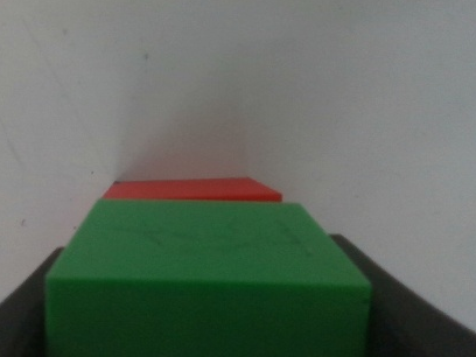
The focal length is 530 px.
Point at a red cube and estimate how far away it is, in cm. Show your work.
Location: (191, 189)
Opposite edges: (109, 189), (273, 189)
Size in pixels = 273 − 109 = 164 px
True size ≈ 5.8 cm
Depth = focal length × true size / size in pixels = 530 × 5.8 / 164 = 18.7 cm
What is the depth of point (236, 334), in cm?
9.4
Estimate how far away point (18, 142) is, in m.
0.188
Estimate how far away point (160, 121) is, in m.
0.192
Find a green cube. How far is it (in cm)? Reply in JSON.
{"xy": [209, 275], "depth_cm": 9.4}
